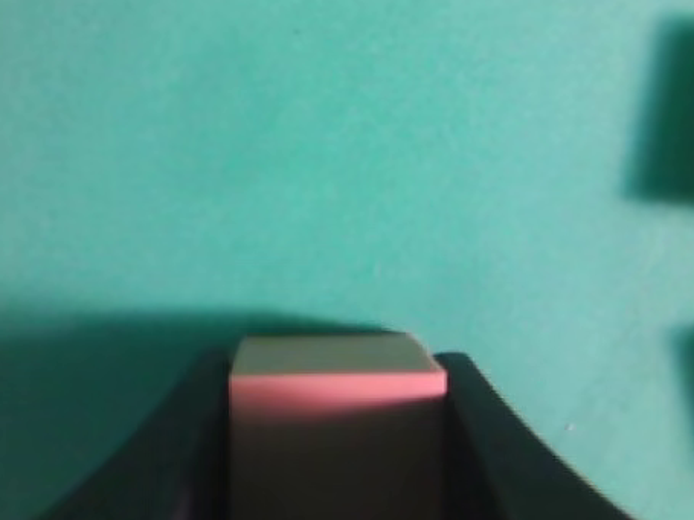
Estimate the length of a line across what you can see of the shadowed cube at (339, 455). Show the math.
Physical size ≈ 2.8 cm
Edges: (232, 455), (441, 455)
Size in pixels = 441 - 232 = 209 px
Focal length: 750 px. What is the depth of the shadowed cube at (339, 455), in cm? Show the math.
Distance = focal length × physical size / size in pixels = 750 × 2.8 / 209 = 10.0 cm
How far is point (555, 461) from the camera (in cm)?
8.5
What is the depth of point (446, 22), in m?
0.120
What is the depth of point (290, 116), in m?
0.123
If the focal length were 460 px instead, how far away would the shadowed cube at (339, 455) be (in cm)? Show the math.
Distance = focal length × physical size / size in pixels = 460 × 2.8 / 209 = 6.2 cm
